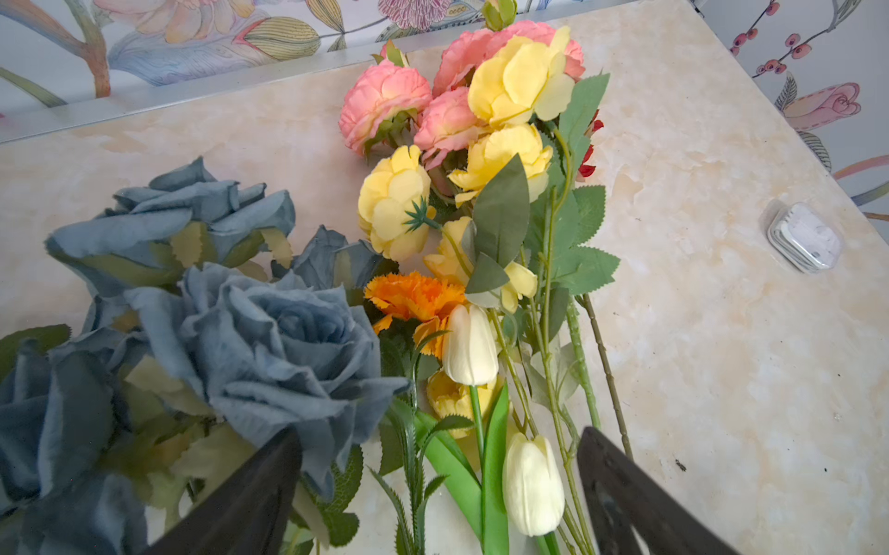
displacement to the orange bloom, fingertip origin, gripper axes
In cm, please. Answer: Travel 1.4 cm left, 0.1 cm up and 8.2 cm forward.
